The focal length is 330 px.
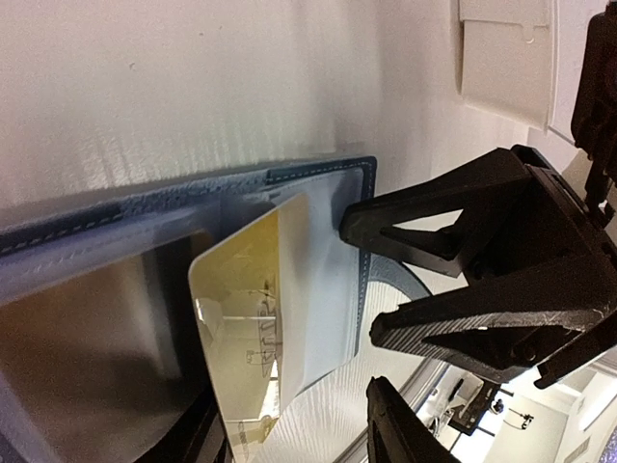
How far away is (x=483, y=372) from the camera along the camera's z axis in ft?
0.355

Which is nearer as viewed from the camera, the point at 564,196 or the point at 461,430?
the point at 564,196

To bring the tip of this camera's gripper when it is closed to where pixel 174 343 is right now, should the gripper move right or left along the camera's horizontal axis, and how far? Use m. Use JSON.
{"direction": "left", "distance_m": 0.037}

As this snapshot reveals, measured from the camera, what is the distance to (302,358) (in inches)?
5.04

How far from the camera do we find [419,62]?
0.469 feet

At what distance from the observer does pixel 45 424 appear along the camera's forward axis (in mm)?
62

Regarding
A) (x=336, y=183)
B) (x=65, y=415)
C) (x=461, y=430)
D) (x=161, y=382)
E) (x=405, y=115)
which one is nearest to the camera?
(x=65, y=415)

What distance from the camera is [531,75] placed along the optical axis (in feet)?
0.478

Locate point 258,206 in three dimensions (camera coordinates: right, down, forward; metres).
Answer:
(-0.012, -0.006, 0.096)

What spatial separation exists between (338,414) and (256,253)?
173mm

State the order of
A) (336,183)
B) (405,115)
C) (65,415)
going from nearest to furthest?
(65,415) < (336,183) < (405,115)

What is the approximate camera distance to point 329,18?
0.095 meters

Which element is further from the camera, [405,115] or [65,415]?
[405,115]

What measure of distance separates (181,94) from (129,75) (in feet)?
0.045

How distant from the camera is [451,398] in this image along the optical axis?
68.1 centimetres

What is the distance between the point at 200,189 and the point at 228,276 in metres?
0.023

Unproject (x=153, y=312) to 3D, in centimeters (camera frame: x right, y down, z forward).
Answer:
(-3.9, 2.3, 8.1)

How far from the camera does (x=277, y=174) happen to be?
9.8cm

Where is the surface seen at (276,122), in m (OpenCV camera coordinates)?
(-0.007, -0.030, 0.093)

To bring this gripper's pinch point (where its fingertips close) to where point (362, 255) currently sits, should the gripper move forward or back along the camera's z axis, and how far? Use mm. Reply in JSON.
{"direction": "forward", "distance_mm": 51}

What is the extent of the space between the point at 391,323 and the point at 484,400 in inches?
76.50

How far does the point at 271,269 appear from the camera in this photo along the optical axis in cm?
9.2

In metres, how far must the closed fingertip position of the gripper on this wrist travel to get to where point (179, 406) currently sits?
0.042

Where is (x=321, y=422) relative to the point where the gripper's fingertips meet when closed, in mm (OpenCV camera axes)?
(14, 73, 92)

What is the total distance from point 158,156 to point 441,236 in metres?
0.128

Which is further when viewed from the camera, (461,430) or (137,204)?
(461,430)

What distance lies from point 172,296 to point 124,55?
0.062 m
